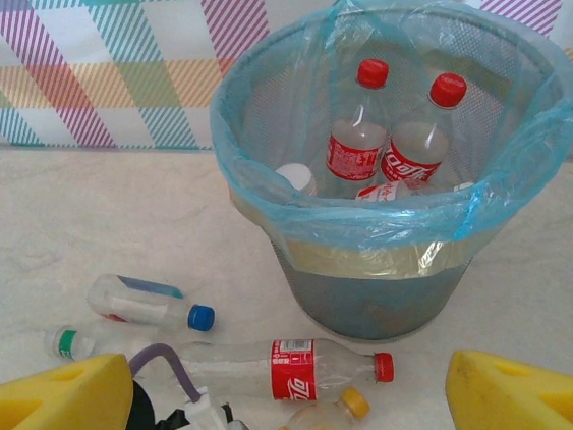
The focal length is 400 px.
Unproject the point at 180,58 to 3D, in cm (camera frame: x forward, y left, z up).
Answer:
(60.8, 16.1, 23.7)

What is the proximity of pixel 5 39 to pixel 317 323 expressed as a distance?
65.7cm

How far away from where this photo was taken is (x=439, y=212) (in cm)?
23.5

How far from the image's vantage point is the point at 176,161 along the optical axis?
720 mm

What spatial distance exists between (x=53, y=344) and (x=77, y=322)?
6.0 cm

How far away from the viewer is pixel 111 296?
50.4 cm

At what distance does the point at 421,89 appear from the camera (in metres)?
0.418

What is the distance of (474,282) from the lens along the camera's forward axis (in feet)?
1.660

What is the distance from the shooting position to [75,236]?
64.0 cm

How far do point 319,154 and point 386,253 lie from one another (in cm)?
25.8

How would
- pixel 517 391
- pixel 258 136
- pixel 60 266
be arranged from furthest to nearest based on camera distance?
pixel 60 266 → pixel 258 136 → pixel 517 391

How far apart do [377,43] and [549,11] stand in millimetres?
234

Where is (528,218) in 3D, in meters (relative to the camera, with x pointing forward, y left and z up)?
(0.554, -0.336, -0.005)

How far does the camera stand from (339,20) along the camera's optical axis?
1.297ft

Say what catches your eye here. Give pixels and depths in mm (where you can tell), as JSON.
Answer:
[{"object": "bin", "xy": [387, 283]}, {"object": "blue-capped bottle", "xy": [144, 303], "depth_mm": 493}, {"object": "red-labelled cola bottle", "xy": [296, 369], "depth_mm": 410}]

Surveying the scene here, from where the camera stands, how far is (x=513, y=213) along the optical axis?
0.789 feet

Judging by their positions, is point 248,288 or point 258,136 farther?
point 248,288

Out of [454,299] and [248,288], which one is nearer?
[454,299]
